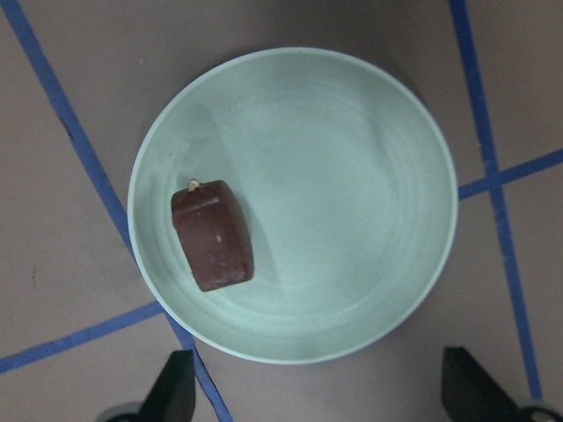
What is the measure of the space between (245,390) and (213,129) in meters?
0.197

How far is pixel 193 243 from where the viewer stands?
0.225 metres

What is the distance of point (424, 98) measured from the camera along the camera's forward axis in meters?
0.257

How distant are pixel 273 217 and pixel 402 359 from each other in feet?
0.506

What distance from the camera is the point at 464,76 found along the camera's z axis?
0.839 ft

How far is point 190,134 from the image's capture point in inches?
9.62

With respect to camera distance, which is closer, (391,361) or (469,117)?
(469,117)

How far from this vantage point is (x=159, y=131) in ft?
0.743

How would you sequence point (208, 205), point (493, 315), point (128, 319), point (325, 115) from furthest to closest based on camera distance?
point (493, 315) > point (128, 319) > point (325, 115) > point (208, 205)

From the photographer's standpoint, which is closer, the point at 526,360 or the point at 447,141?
the point at 447,141

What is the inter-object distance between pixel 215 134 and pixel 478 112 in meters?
0.170

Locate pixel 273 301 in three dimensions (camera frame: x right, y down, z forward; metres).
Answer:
(-0.008, 0.064, 0.283)

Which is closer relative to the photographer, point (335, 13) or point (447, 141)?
point (335, 13)

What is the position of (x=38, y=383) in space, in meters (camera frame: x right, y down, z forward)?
(-0.178, 0.125, 0.292)

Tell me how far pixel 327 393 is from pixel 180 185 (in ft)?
0.644

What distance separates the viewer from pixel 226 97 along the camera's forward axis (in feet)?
0.782

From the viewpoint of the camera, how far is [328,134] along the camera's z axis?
0.842 feet

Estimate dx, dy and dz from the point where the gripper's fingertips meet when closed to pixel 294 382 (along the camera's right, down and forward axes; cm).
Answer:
(-0.5, 7.4, 15.1)

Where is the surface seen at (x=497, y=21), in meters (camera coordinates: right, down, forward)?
(0.130, -0.116, 0.248)

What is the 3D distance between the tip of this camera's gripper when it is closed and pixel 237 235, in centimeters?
8.8

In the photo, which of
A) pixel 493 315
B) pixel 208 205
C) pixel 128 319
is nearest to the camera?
pixel 208 205

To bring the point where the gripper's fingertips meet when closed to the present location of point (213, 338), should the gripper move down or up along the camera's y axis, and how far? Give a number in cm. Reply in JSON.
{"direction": "down", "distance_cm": 2.6}

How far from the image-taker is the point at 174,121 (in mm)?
230

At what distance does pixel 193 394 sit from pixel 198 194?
0.358 feet

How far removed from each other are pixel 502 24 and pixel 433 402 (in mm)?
282

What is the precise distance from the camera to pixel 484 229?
0.288m

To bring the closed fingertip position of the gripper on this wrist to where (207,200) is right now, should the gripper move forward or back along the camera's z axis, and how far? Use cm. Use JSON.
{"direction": "forward", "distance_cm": 6.2}
